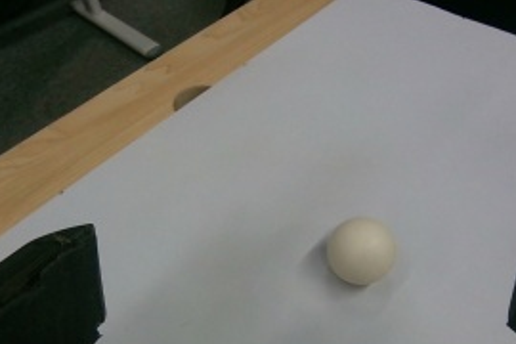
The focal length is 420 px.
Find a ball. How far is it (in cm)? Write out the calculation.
Location: (360, 251)
Edges: (323, 251), (394, 251)
Apparent span = 394 − 323 = 71 px
Actual span ≈ 4.0 cm
Distance from the camera = focal length × actual span ÷ apparent span = 420 × 4.0 ÷ 71 = 23.7 cm
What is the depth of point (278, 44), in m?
0.40
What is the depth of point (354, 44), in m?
0.40
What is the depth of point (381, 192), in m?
0.30
